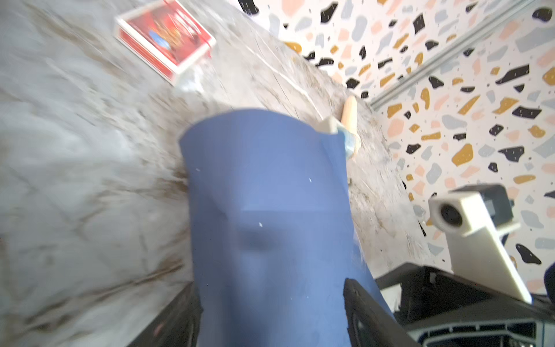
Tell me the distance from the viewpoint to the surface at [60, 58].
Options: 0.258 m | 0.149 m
0.149 m
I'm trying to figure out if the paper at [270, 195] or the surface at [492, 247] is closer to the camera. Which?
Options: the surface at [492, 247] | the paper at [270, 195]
the paper at [270, 195]
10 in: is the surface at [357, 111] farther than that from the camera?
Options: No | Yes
Yes
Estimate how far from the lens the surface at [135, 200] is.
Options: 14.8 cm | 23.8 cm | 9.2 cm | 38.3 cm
14.8 cm
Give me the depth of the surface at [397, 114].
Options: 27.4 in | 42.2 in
27.4 in
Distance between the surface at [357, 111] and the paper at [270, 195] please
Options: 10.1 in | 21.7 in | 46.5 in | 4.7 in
21.7 in
